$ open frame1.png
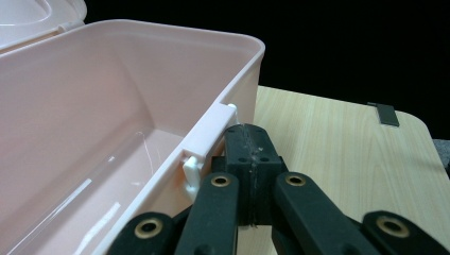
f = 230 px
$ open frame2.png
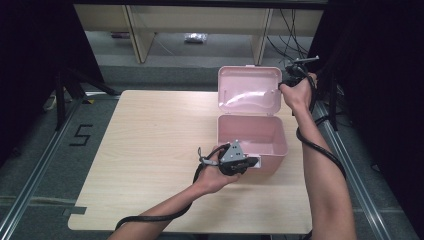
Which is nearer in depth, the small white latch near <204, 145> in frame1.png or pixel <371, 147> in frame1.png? small white latch near <204, 145> in frame1.png
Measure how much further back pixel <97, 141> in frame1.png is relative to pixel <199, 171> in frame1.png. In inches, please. 6.3
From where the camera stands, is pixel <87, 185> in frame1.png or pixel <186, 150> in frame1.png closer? pixel <186, 150> in frame1.png
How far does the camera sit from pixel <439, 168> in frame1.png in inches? 9.3
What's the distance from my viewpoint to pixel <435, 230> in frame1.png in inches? 7.4
